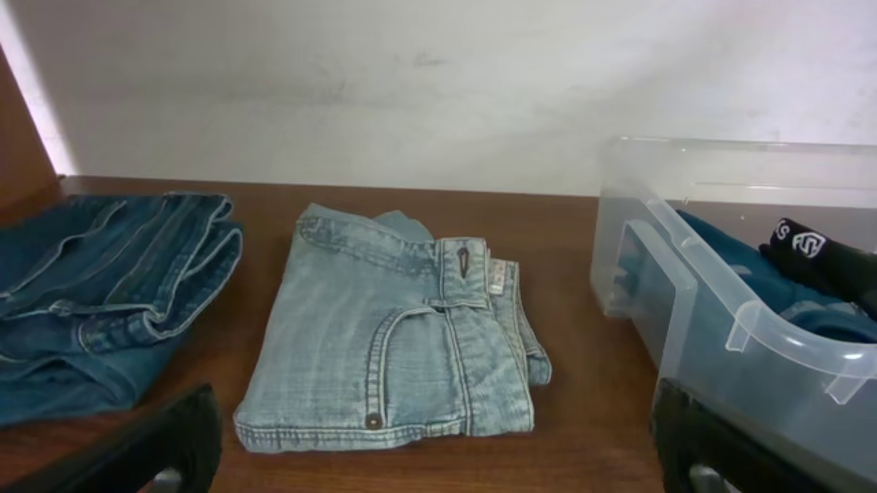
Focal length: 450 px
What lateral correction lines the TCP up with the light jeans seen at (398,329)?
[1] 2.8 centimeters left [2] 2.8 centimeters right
[1] 2.8 centimeters left
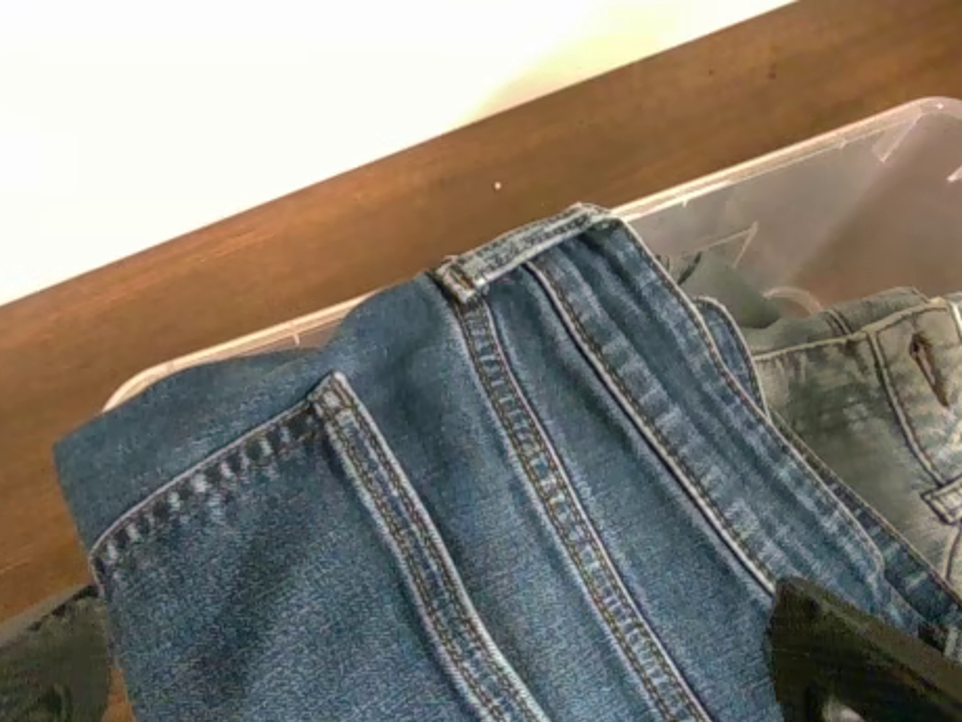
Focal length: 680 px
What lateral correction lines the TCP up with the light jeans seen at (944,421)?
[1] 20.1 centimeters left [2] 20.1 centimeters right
[2] 20.1 centimeters right
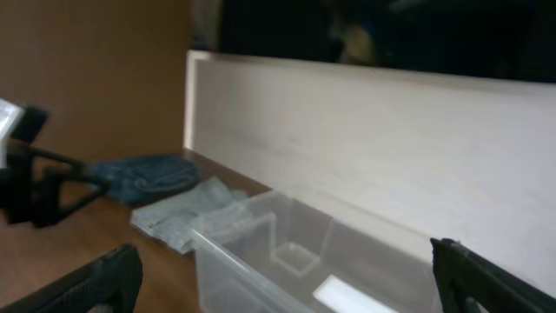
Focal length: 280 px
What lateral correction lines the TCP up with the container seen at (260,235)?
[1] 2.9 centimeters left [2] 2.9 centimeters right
[1] 2.9 centimeters left
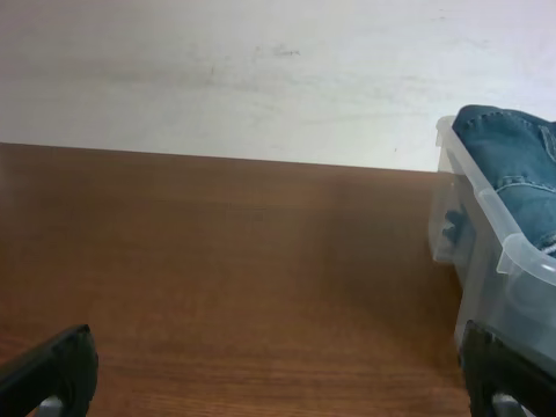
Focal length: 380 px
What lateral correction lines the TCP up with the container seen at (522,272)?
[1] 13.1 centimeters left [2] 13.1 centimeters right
[2] 13.1 centimeters right
